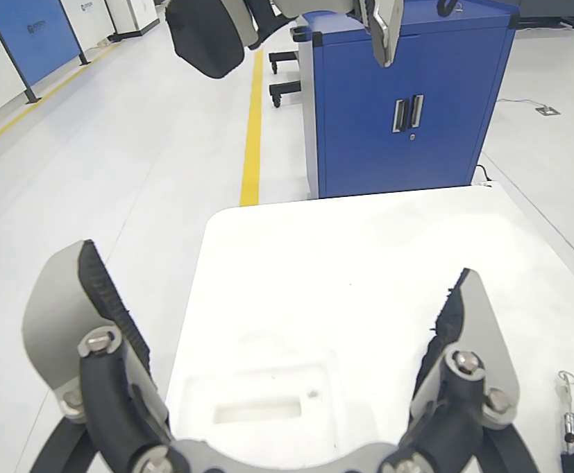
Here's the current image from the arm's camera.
[request] What is the distance between the camera and the point at (0, 153)?
A. 1.30 m
B. 2.66 m
[reply] B
[request] Next: the point at (345, 357) or the point at (569, 26), which is closer to the camera?
A. the point at (345, 357)
B. the point at (569, 26)
[reply] A
[request] Please determine how far apart the point at (244, 7) and the point at (0, 153) are.
A. 3.43 m
B. 0.76 m
C. 1.62 m
[reply] A
[request] So which is further, the point at (97, 99) or the point at (243, 102)?
A. the point at (97, 99)
B. the point at (243, 102)
[reply] A
[request] Need depth of the point at (244, 7) from the camera.
A. 0.35 m
B. 0.22 m
[reply] B
[request] In three-dimensional space, how far apart are the point at (569, 26) and the point at (243, 102)?
A. 2.23 m
B. 4.00 m
C. 1.25 m
[reply] B
[request] How far is the point at (494, 58) from where the picture was taken?
A. 1.04 m
B. 2.13 m
C. 0.72 m
D. 1.49 m
[reply] A
